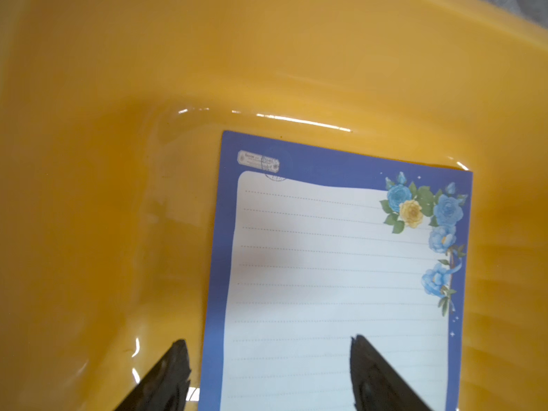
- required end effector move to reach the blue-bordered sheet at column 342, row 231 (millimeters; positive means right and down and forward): (+42, -18, +54)
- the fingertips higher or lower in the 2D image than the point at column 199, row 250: lower
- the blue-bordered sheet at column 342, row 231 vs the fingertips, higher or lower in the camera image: higher
